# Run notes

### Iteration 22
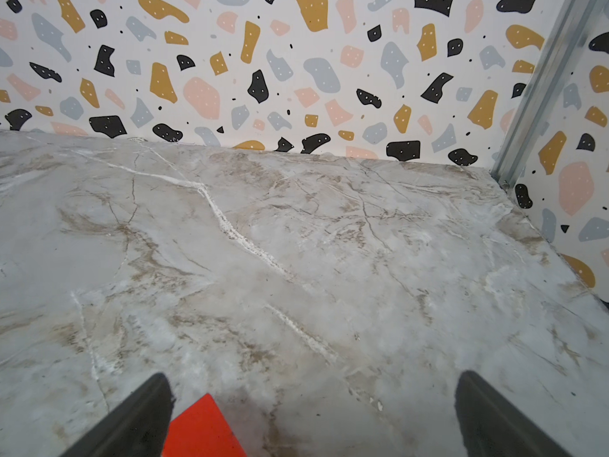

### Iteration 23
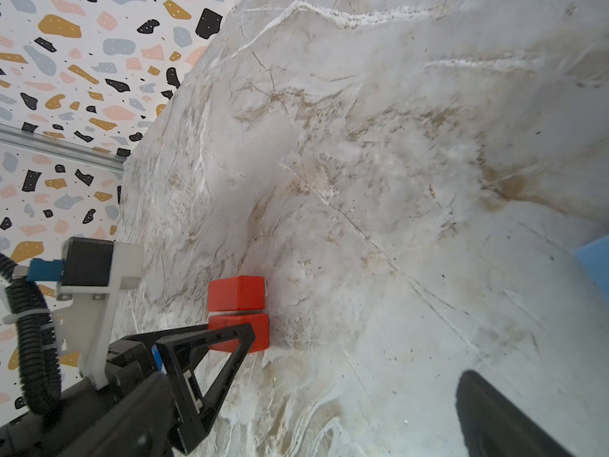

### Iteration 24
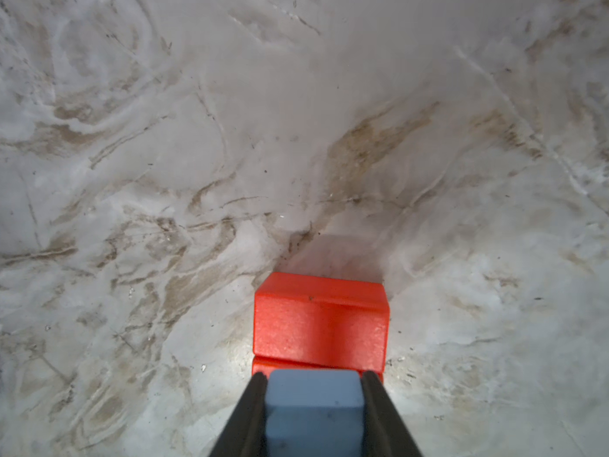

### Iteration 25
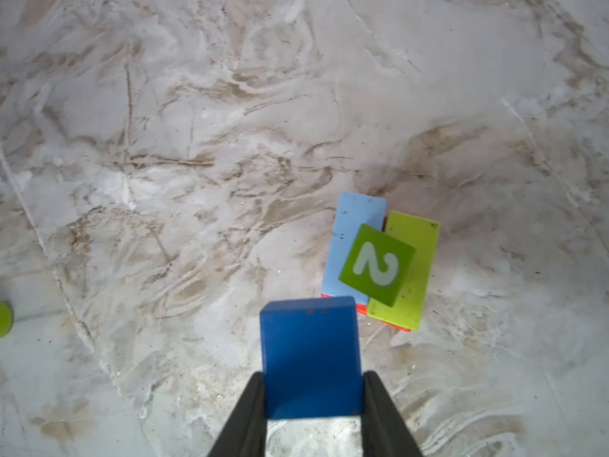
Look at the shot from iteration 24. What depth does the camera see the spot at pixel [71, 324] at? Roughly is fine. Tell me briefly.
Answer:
Roughly 7 inches from the viewpoint.
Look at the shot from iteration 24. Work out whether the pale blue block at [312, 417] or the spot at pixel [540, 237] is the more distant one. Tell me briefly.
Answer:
Looks like the spot at pixel [540, 237].
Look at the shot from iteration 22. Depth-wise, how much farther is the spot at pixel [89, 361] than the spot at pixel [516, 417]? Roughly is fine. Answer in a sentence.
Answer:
I'd say 5 inches.
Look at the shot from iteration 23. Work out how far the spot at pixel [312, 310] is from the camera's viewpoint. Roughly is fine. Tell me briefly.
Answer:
About 9 inches.
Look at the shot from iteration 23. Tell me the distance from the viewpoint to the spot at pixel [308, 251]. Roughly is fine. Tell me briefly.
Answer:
About 10 inches.
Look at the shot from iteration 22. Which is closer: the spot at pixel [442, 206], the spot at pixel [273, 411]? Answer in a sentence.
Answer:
The spot at pixel [273, 411] sits closer.
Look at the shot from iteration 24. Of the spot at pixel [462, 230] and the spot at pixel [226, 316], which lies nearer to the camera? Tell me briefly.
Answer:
The spot at pixel [462, 230], by the look of it.
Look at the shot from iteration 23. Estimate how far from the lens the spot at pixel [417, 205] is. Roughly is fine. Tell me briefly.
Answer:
Close to 7 inches.
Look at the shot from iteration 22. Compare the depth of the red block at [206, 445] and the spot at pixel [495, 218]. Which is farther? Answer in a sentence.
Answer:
The spot at pixel [495, 218] is farther.
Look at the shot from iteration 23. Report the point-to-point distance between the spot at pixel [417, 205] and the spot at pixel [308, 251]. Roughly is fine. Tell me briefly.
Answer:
Around 4 inches, point to point.
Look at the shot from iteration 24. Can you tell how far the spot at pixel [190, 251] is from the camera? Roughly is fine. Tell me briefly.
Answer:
7 inches from the camera.
